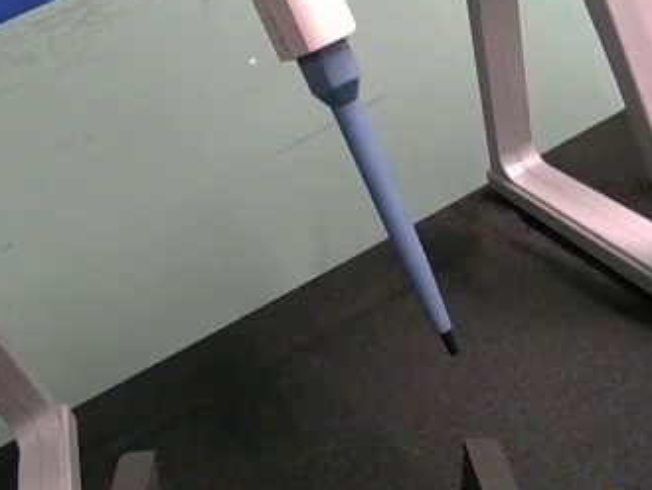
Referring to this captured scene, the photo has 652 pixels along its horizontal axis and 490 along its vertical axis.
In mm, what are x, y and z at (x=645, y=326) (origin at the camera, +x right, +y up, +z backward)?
(129, -32, -327)

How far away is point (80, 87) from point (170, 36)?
8.9 centimetres

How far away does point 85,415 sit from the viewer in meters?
0.410

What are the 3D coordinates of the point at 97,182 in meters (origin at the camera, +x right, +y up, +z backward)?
(-0.203, 0.055, -0.680)

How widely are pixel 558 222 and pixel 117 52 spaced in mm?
414

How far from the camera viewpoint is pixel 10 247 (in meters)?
0.675

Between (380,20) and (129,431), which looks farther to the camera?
(380,20)

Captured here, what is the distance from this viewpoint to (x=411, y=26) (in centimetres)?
73.0

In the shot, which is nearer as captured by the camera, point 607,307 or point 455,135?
point 607,307

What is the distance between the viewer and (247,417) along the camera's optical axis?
0.362m

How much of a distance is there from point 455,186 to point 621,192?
42.3 centimetres

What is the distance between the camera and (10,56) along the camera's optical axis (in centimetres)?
61.1

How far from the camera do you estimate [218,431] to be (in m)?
0.362

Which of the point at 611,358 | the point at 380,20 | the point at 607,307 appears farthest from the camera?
the point at 380,20

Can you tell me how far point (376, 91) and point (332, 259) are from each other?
0.176 m

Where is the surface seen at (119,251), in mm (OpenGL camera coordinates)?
(-191, -6, -714)

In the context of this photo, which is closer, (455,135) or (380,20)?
(380,20)

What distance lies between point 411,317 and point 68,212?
408 millimetres

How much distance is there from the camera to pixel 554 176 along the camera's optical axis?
41.0cm

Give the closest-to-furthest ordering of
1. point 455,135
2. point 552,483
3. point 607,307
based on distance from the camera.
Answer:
point 552,483 → point 607,307 → point 455,135

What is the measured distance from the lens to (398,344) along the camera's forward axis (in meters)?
0.368

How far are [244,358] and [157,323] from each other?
14.93 inches

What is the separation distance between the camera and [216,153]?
71.1cm
